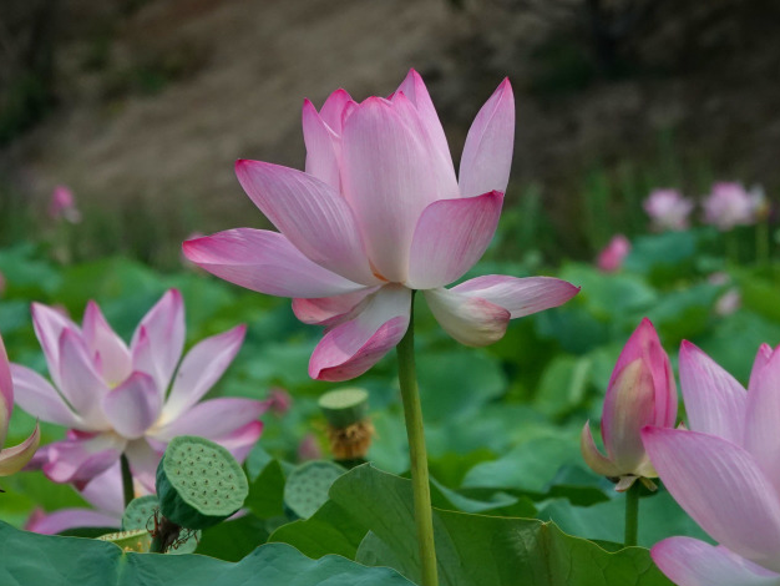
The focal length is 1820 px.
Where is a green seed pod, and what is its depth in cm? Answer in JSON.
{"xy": [199, 483], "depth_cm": 110.5}
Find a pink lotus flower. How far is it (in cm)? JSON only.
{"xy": [381, 227], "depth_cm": 109.2}
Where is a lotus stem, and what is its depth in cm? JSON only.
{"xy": [416, 456], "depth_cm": 108.0}
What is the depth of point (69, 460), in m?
1.407
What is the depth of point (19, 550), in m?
1.052
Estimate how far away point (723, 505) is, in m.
0.936
